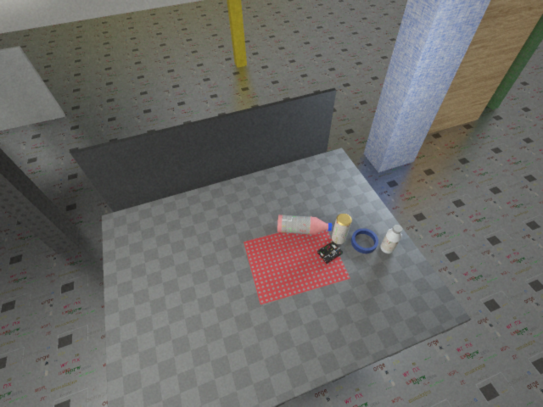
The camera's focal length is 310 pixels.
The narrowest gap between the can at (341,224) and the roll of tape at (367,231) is 2.0 centimetres.
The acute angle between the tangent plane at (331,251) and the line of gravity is 90°.
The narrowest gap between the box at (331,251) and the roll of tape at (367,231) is 5.3 centimetres.
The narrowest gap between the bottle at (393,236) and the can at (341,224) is 12.9 centimetres.
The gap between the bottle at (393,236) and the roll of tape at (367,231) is 1.3 centimetres.
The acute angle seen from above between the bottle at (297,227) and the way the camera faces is 82°.
